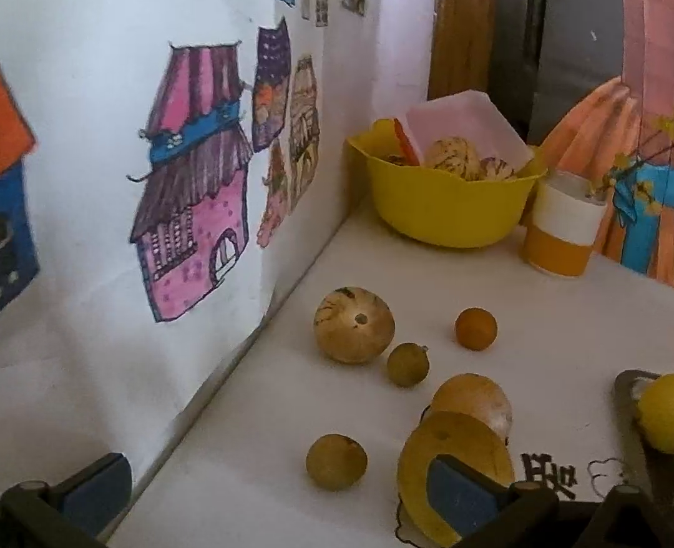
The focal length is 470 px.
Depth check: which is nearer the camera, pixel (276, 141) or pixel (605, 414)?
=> Pixel (276, 141).
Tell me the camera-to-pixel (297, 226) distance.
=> 0.333 meters.
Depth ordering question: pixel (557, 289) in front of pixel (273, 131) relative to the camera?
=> No.
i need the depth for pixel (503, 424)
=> 0.230 meters.
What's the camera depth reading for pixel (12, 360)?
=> 0.106 meters.
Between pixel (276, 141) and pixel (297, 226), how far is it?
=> 0.100 meters.
